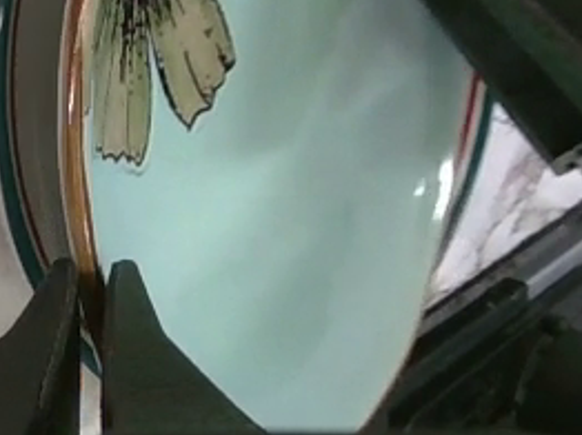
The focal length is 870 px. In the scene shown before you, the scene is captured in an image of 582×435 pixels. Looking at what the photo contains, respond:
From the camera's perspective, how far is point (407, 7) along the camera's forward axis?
0.893 ft

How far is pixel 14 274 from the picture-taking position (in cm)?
20.7

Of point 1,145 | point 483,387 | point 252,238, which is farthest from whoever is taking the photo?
point 483,387

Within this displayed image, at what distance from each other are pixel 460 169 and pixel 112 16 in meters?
0.152

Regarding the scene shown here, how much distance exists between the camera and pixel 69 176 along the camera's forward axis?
0.136 metres

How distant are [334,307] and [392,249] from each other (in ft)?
0.095

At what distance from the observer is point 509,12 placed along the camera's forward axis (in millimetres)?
185

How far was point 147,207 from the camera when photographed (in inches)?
8.12

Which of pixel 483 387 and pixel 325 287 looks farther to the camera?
pixel 483 387

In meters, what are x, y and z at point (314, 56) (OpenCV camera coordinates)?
(0.006, -0.047, 0.255)

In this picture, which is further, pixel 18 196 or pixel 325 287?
pixel 325 287

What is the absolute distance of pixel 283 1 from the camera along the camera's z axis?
24.2 cm

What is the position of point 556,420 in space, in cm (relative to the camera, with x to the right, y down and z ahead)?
(10.8, 8.4, 39.2)

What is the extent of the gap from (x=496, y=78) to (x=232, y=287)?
96 mm

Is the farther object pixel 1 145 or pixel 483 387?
pixel 483 387

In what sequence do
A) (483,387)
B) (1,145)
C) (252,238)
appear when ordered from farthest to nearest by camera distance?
(483,387) > (252,238) > (1,145)

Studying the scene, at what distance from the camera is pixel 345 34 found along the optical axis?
10.28 inches

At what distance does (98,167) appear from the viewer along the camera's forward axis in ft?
0.608

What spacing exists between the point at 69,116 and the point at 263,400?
0.120 metres

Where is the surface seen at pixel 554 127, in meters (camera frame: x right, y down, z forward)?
(0.071, -0.025, 0.256)

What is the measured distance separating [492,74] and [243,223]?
8.3 centimetres

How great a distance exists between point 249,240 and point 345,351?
44mm

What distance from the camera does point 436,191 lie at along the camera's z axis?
11.25 inches
